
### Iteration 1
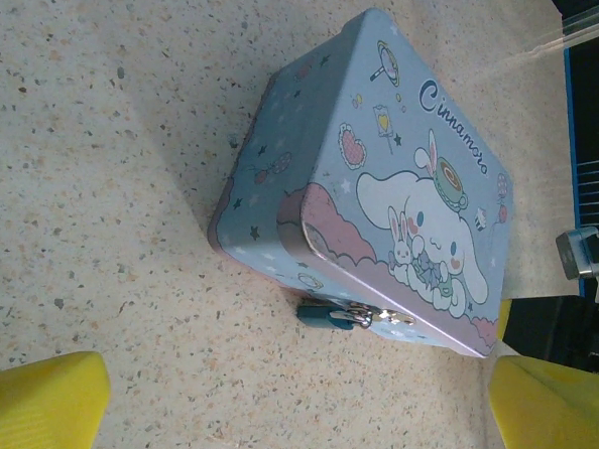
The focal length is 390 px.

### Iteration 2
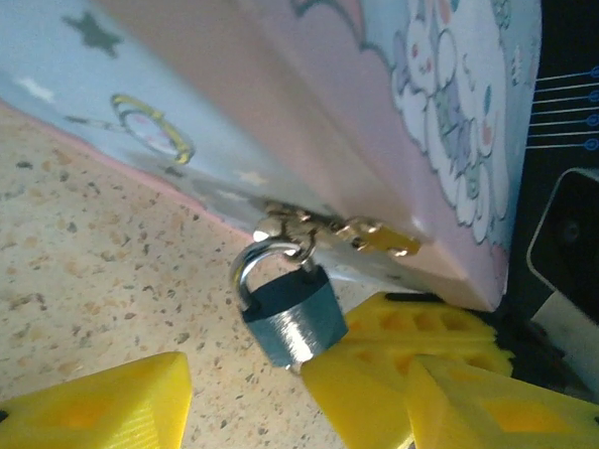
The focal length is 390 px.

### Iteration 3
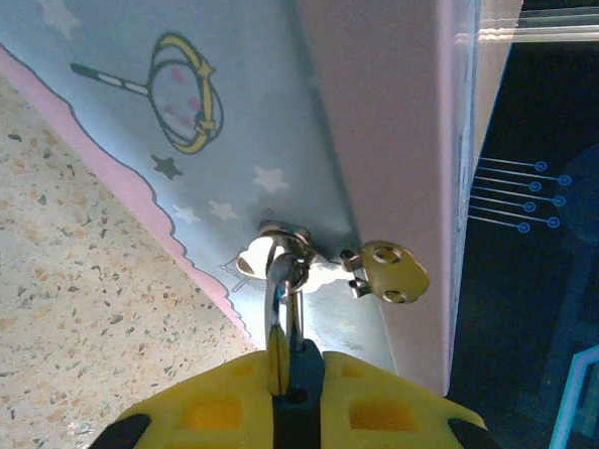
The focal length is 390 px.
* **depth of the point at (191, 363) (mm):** 168
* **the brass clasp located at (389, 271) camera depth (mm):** 79
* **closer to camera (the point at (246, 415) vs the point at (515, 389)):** point at (246, 415)
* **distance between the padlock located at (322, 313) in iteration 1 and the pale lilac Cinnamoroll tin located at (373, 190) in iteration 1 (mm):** 82
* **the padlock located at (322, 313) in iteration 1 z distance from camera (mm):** 220
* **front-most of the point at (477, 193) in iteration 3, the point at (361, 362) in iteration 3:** point at (361, 362) in iteration 3
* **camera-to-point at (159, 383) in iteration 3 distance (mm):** 154
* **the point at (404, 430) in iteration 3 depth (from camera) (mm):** 68
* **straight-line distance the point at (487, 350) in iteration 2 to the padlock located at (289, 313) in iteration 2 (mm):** 76
